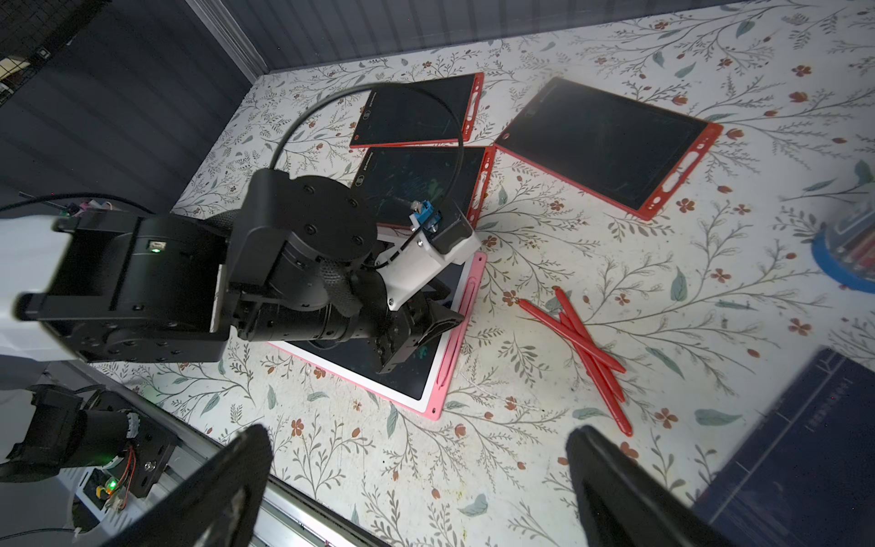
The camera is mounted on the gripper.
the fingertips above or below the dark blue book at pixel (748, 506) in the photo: above
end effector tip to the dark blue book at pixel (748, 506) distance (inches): 11.2
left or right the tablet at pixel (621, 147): right
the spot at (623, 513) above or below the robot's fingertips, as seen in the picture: below
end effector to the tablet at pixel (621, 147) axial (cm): 34.1
